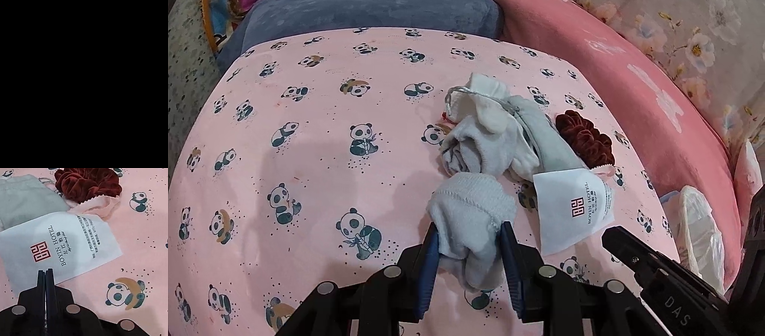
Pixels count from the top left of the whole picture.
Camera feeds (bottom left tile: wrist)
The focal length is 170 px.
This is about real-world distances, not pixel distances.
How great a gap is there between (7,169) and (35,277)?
221 millimetres

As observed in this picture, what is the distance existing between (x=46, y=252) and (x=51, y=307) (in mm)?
71

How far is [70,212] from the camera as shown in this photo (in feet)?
0.533

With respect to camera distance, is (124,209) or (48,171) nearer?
(124,209)

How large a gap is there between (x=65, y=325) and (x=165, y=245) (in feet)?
0.418

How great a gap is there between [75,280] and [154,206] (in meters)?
0.121

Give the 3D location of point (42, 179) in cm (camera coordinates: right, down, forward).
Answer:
(-5.7, -10.4, 22.6)

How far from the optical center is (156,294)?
0.138m

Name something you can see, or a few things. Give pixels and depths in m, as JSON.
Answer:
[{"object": "white paper hotel bag", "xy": [59, 243], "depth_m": 0.149}, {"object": "dark red scrunchie", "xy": [86, 182], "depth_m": 0.171}]

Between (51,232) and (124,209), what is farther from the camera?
(124,209)

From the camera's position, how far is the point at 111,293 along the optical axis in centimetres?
14.4

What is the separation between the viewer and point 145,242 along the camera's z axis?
6.41 inches

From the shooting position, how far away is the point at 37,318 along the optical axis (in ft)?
0.251

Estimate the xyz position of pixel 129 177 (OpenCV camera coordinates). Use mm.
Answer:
(64, -95, 208)

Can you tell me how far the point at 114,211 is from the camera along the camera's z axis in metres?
0.185

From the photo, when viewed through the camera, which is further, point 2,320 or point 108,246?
point 108,246

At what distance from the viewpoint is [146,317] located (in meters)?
0.131

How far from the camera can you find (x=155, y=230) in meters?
0.167
